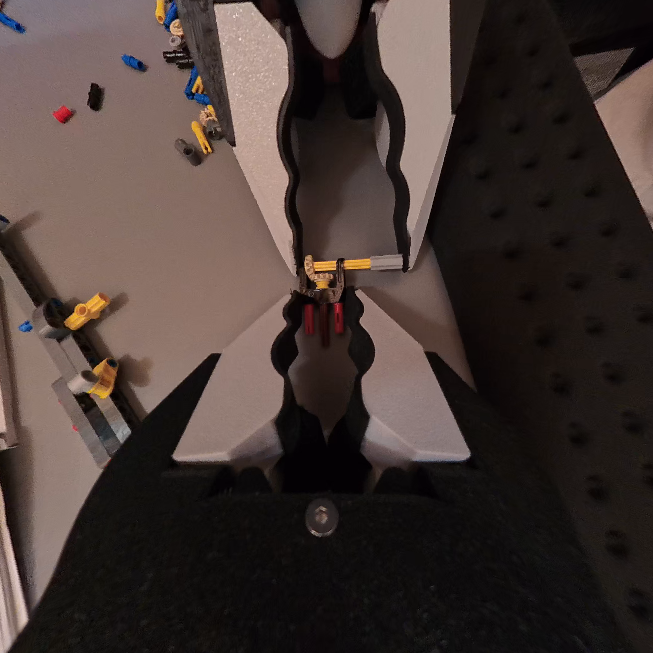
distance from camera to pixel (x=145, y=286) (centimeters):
15.9
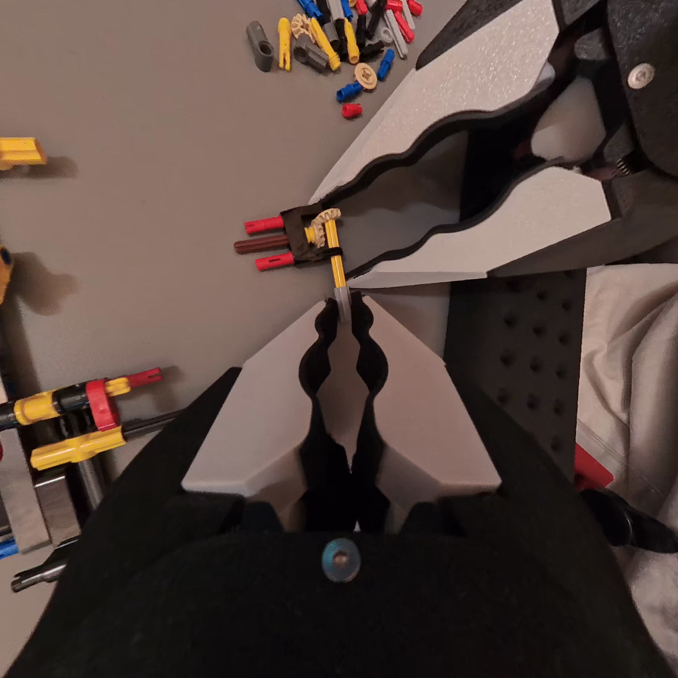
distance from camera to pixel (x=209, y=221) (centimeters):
13.4
